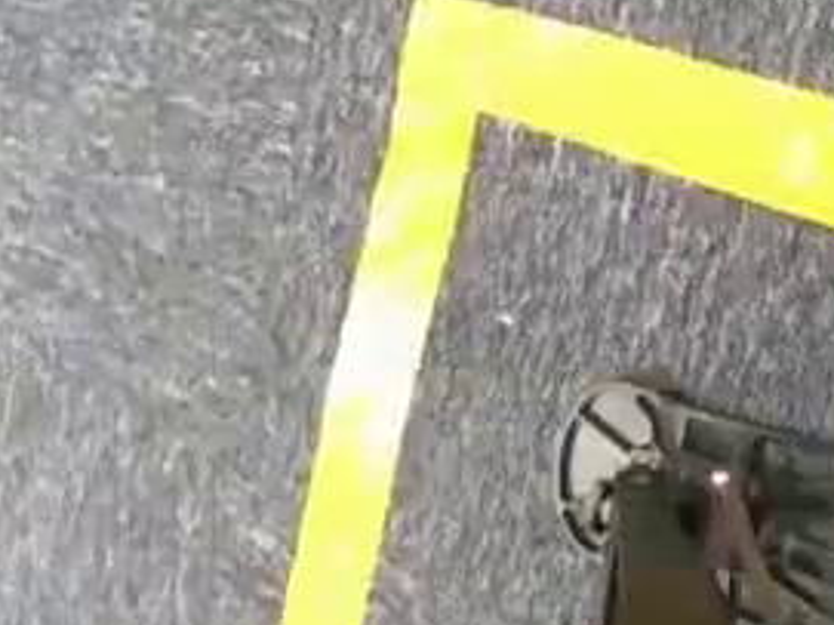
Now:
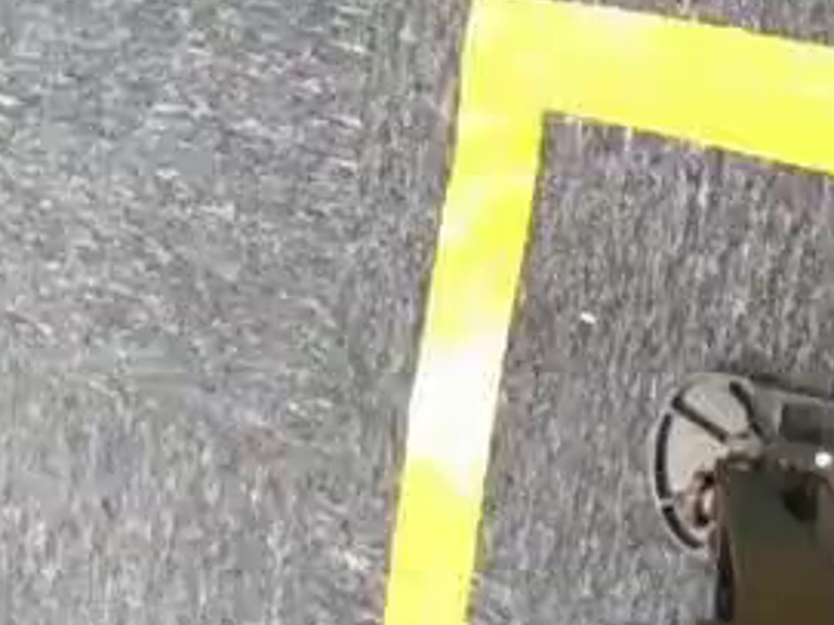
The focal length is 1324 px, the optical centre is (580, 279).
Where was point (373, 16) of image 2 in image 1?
[317, 5]
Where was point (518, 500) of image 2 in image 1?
[426, 491]
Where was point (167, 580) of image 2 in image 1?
[75, 543]
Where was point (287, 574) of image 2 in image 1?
[195, 546]
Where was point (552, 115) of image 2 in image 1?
[485, 118]
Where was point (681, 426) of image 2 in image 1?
[587, 432]
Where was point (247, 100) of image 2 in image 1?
[186, 75]
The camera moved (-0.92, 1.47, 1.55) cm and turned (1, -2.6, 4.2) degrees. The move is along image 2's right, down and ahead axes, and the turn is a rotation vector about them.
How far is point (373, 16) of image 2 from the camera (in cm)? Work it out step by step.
Same point in image 1: (317, 5)
Lens distortion: small
With the camera's turn undone = (317, 5) rotated by (-1, 2.6, -4.2) degrees = (361, 49)
Disparity in y = 49 − 16 = 33 px
Pixels from centre = 49 − 279 = -230 px
Depth = (focal length × move down − pixels from centre × move ahead) / disparity = (1324 × 1.47 − (-230) × 1.55) / 33 = (1946.28 − (-356.5)) / 33 = 2302.78 / 33 = 69.8 cm
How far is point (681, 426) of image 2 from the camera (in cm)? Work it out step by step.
Same point in image 1: (587, 432)
Lens distortion: small
With the camera's turn undone = (587, 432) rotated by (-1, 2.6, -4.2) degrees = (659, 453)
Disparity in y = 453 − 426 = 27 px
Pixels from centre = 453 − 279 = 174 px
Depth = (focal length × move down − pixels from centre × move ahead) / disparity = (1324 × 1.47 − 174 × 1.55) / 27 = (1946.28 − 269.7) / 27 = 1676.58 / 27 = 62.1 cm
